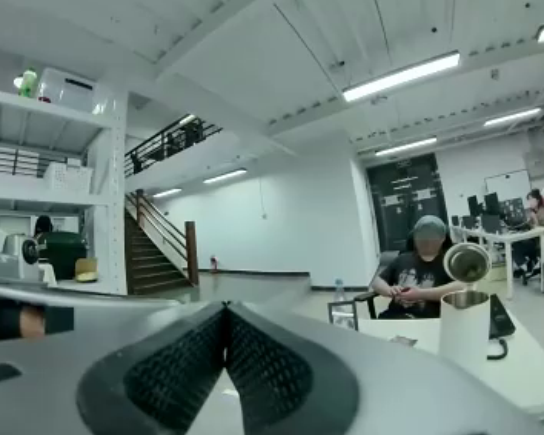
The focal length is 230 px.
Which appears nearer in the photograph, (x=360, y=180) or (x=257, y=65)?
(x=257, y=65)

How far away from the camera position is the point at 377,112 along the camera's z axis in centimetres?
355.7

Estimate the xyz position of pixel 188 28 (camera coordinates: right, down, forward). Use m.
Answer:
(-0.640, -1.559, 1.461)

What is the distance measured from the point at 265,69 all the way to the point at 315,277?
3.646 metres

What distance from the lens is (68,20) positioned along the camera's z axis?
0.969 metres

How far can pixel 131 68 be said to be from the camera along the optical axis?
1536mm

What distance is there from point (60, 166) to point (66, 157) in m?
0.378

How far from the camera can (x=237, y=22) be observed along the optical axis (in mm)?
1311

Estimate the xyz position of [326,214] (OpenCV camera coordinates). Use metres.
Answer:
(1.018, -0.049, 4.360)

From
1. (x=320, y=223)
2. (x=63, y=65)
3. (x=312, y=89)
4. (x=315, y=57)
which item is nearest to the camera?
(x=63, y=65)

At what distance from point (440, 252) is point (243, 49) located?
230.8cm

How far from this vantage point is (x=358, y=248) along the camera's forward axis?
4.093 meters

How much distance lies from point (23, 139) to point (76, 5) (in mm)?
1087

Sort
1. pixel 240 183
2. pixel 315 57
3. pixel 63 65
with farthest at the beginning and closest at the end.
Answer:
pixel 240 183 > pixel 315 57 > pixel 63 65

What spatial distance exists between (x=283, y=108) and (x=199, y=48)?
178.1 cm

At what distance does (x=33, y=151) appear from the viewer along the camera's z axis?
39.16 inches

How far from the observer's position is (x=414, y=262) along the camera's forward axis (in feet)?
4.861

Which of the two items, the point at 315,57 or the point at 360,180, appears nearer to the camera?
the point at 315,57

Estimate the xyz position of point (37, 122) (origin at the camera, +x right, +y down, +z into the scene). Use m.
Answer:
(-1.206, -0.477, 0.771)

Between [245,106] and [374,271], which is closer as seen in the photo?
[245,106]

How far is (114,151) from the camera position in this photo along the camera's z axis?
101.1cm

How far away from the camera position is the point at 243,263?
527.1 centimetres

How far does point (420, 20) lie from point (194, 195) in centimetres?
576.9
